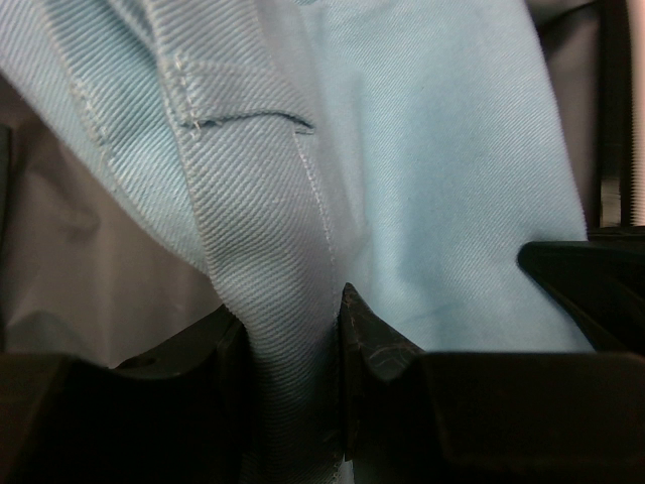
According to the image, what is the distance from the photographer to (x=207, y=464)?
75 millimetres

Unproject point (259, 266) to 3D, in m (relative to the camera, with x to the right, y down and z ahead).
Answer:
(-0.014, 0.005, 0.099)

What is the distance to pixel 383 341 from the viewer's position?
8.8 cm

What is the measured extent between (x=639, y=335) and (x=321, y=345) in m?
0.110

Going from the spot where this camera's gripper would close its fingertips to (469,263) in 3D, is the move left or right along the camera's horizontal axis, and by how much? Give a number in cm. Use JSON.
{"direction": "right", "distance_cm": 7.2}

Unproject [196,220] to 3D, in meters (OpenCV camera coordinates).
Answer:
(-0.029, -0.006, 0.096)

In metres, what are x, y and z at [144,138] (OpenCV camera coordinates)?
(-0.043, -0.027, 0.100)

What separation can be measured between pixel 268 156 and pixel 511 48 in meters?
0.146

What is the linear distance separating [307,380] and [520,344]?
10.3cm

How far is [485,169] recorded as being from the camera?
0.565 ft

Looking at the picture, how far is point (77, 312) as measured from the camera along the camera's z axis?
12.81 inches

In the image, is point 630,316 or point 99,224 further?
point 99,224

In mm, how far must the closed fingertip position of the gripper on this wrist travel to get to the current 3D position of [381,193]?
68

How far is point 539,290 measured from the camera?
0.540 feet

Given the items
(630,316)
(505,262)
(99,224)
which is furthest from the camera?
(99,224)

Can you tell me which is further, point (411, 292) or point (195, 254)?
point (411, 292)

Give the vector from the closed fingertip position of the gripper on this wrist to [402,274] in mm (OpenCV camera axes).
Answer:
(46, -3, 36)

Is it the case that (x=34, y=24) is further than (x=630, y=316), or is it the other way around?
(x=630, y=316)

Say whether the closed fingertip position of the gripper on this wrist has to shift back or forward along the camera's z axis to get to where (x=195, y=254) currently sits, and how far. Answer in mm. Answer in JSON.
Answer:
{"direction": "back", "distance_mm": 36}

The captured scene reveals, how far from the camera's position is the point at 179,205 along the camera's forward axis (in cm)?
10.6

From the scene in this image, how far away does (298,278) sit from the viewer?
10.2 cm

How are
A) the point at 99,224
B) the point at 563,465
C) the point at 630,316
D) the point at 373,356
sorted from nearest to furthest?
the point at 563,465, the point at 373,356, the point at 630,316, the point at 99,224

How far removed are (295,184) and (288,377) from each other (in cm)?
5.1

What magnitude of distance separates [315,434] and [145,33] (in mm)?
112

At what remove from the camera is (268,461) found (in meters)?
0.106

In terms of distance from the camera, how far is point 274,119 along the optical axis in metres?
0.102

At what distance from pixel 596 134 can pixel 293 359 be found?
0.669 feet
